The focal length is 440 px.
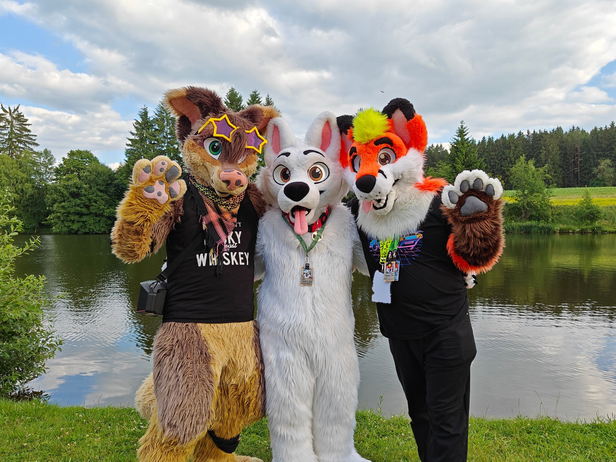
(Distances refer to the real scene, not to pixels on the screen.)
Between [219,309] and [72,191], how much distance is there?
45.3 metres

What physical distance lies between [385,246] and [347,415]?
42.3 inches

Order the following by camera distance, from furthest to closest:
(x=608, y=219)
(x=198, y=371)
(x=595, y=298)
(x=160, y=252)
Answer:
(x=608, y=219), (x=160, y=252), (x=595, y=298), (x=198, y=371)

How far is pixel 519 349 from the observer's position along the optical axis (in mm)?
8301

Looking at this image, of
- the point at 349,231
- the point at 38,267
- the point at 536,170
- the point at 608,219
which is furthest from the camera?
the point at 536,170

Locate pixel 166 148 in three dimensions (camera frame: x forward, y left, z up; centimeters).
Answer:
(3852, 1241, 717)

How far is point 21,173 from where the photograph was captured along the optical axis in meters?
43.0

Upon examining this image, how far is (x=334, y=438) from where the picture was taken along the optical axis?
8.90 ft

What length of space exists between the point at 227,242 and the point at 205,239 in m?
0.14

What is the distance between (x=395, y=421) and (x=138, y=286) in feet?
39.0

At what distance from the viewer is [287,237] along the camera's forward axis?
9.13ft

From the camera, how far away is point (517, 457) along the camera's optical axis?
3.29 meters

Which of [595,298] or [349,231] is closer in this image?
[349,231]

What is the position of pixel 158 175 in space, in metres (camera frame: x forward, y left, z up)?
(2.41, 0.82, 0.31)

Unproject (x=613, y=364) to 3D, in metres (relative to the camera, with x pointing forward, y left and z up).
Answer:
(7.57, -5.08, -2.22)

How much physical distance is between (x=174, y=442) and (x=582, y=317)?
11072 mm

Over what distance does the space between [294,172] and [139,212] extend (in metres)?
0.97

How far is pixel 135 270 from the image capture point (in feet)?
58.3

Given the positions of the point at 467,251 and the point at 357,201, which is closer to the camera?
the point at 467,251

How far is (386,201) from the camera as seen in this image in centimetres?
256

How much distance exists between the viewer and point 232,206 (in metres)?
2.71

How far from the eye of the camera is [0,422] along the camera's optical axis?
3.72 m

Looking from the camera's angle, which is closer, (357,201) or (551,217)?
(357,201)
